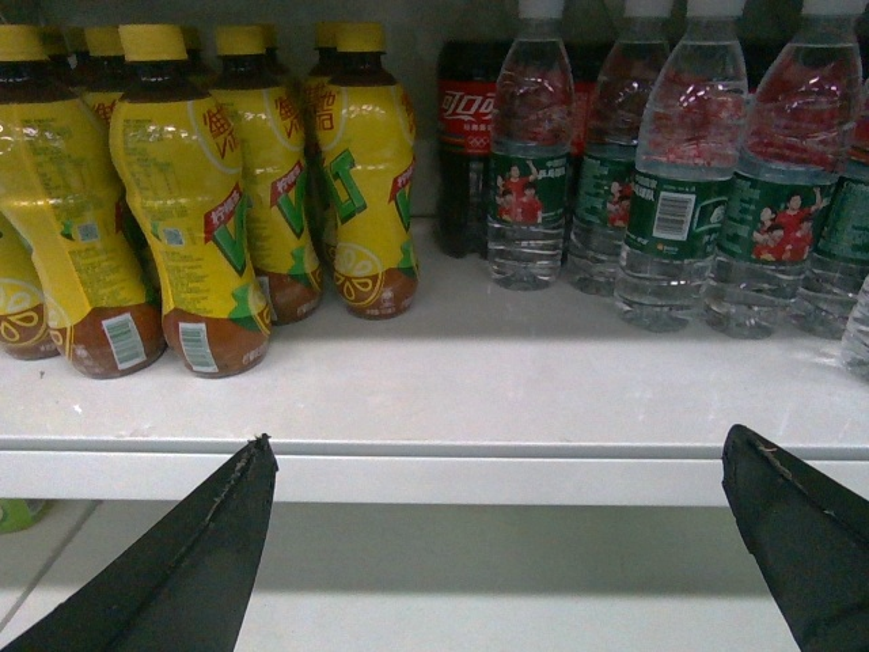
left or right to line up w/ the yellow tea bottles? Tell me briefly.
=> Hmm, left.
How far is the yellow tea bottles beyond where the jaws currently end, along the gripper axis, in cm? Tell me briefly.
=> 21.7 cm along the approach axis.
